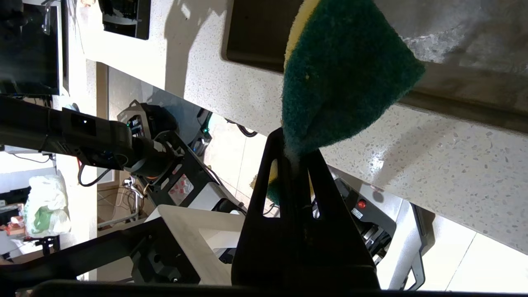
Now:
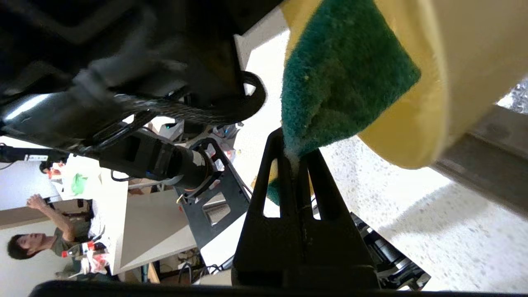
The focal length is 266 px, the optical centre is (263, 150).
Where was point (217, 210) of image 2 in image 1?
[182, 191]
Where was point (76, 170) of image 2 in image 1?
[40, 205]
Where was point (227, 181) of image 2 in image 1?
[188, 163]
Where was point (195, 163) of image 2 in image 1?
[156, 149]
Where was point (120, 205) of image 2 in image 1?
[91, 232]
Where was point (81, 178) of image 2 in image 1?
[45, 213]
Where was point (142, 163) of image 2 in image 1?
[105, 144]
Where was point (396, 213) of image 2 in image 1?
hidden
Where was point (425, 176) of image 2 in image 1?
hidden
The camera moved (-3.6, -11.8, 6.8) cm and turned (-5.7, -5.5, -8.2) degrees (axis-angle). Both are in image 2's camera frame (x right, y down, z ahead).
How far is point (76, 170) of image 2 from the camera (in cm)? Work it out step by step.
Match in image 1: (40, 205)
Lens distortion: small
With the camera's turn undone = (40, 205) rotated by (5.7, 5.5, 8.2) degrees = (79, 147)
Disparity in y = 147 - 170 = -23 px
Pixels from centre = 147 - 150 = -3 px
Depth = (focal length * move down - pixels from centre * move ahead) / disparity = (266 * (-11.8) - (-3) * 6.8) / (-23) = (-3138.8 - (-20.4)) / (-23) = -3118.4 / (-23) = 135.6 cm
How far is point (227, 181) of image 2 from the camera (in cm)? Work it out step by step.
Match in image 1: (188, 163)
Lens distortion: small
With the camera's turn undone = (188, 163) rotated by (5.7, 5.5, 8.2) degrees = (216, 128)
Disparity in y = 128 - 181 = -53 px
Pixels from centre = 128 - 150 = -22 px
Depth = (focal length * move down - pixels from centre * move ahead) / disparity = (266 * (-11.8) - (-22) * 6.8) / (-53) = (-3138.8 - (-149.6)) / (-53) = -2989.2 / (-53) = 56.4 cm
